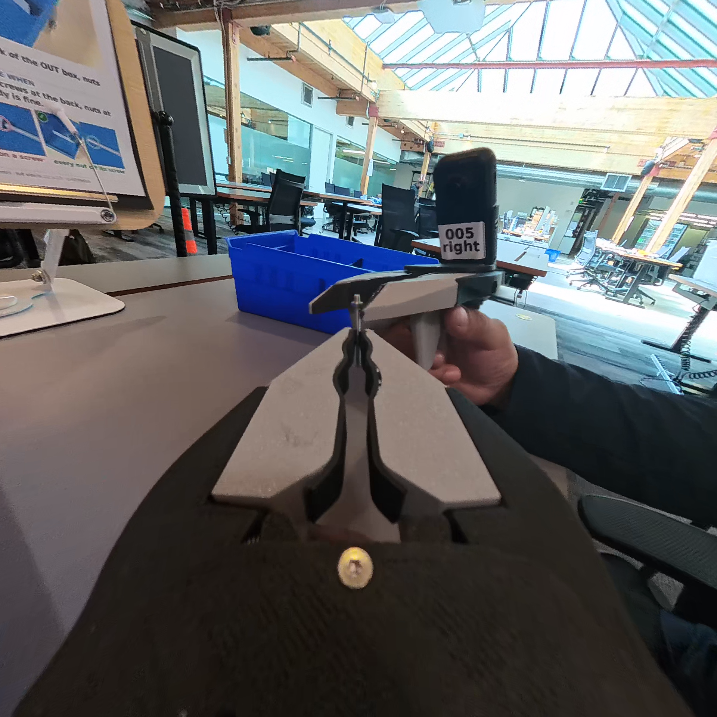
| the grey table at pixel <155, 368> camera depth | 29 centimetres |
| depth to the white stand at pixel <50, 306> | 36 centimetres |
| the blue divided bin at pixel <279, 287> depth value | 41 centimetres |
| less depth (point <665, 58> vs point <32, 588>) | point <32, 588> |
